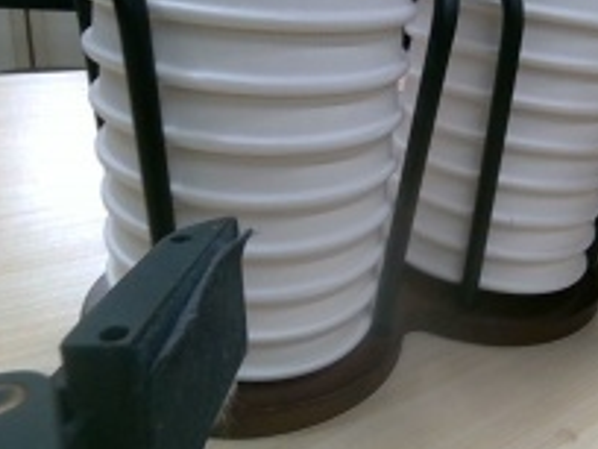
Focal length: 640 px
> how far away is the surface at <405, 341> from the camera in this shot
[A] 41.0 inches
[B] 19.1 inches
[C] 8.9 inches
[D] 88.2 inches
[C] 8.9 inches
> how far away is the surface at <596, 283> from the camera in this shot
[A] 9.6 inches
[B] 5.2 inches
[A] 9.6 inches
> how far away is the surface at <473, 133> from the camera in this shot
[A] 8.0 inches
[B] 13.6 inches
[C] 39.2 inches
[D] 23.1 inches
[A] 8.0 inches
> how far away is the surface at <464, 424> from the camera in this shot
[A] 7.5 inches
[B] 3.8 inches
[A] 7.5 inches
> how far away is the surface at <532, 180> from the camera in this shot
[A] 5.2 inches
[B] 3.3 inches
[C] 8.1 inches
[C] 8.1 inches
